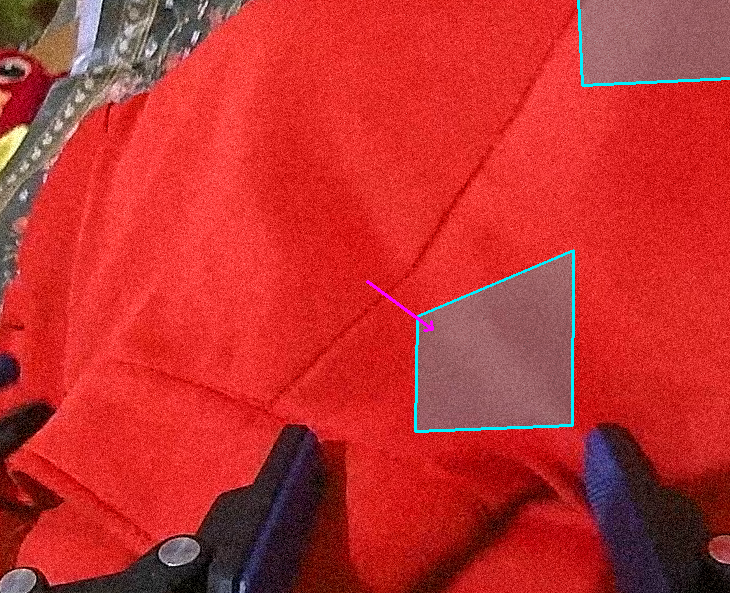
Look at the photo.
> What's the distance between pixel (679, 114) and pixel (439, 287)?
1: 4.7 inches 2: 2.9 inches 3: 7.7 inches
2
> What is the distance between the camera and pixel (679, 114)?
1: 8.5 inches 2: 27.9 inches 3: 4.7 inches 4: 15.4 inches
3
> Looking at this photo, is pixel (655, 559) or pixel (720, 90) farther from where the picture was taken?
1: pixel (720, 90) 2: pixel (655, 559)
1
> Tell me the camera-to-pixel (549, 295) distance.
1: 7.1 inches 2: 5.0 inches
2
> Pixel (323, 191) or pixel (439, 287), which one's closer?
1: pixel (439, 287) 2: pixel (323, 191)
1
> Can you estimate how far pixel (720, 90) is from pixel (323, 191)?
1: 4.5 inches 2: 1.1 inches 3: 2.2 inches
1
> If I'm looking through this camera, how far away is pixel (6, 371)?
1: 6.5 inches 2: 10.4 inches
2
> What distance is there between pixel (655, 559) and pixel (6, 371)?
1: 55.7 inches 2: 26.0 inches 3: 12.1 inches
3
